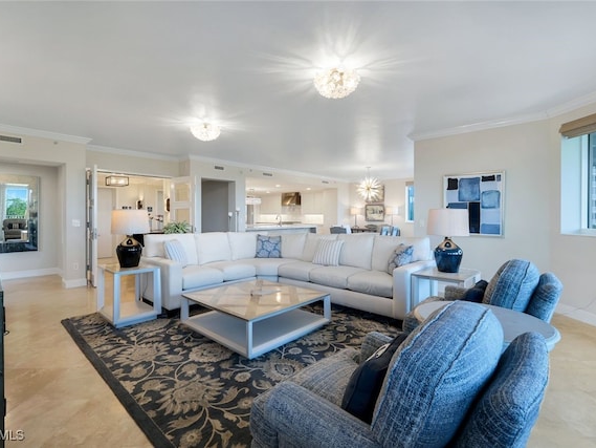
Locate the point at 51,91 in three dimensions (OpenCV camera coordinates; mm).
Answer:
(-2678, -1435, 3110)

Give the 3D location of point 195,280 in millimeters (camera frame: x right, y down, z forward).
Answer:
(-1326, 726, 3754)

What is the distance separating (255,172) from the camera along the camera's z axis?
25.8ft

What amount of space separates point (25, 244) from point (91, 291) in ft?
7.58

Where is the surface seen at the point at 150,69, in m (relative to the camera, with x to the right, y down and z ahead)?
(-1.38, -1.44, 2.71)

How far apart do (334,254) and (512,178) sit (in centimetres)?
268

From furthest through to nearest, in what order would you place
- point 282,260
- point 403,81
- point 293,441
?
point 282,260
point 403,81
point 293,441

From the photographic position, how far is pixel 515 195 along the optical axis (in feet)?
13.9

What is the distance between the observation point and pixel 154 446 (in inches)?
60.2

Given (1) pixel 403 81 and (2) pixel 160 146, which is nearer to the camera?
(1) pixel 403 81

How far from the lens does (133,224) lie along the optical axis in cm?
340

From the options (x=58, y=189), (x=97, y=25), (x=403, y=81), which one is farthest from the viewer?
(x=58, y=189)

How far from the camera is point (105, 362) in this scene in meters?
2.37

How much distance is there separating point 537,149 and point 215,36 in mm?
4262

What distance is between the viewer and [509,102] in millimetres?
3654

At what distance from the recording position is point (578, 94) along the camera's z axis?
11.3ft

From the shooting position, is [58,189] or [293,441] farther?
[58,189]

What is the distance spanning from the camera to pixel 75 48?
234cm

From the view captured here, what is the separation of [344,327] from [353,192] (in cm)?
869

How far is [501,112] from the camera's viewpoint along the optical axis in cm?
400

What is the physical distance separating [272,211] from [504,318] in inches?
481

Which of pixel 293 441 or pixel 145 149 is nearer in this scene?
pixel 293 441

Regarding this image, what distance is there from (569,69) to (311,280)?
11.3ft
